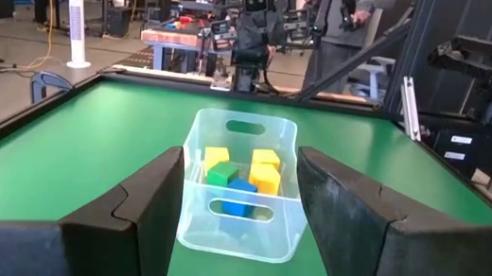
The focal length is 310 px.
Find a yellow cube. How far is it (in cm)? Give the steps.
Pixel: (263, 156)
Opposite edges: (253, 154), (279, 161)
Span in the image = sqrt((279 - 253)^2 + (161 - 154)^2) = 27 px
Actual span: about 3.8 cm
Distance from the camera = focal length * actual span / span in the image = 310 * 3.8 / 27 = 43.6 cm
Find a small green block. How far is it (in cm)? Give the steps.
Pixel: (223, 172)
Opposite edges: (208, 172), (237, 176)
Span in the image = sqrt((237 - 208)^2 + (176 - 172)^2) = 29 px
Actual span: about 3.6 cm
Distance from the camera = focal length * actual span / span in the image = 310 * 3.6 / 29 = 38.5 cm
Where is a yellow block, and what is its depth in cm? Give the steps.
Pixel: (265, 177)
Opposite edges: (250, 175), (280, 181)
Span in the image = sqrt((280 - 250)^2 + (181 - 175)^2) = 31 px
Actual span: about 3.8 cm
Distance from the camera = focal length * actual span / span in the image = 310 * 3.8 / 31 = 38.0 cm
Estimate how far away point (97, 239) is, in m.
0.04
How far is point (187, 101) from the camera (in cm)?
70.5
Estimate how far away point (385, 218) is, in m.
0.06
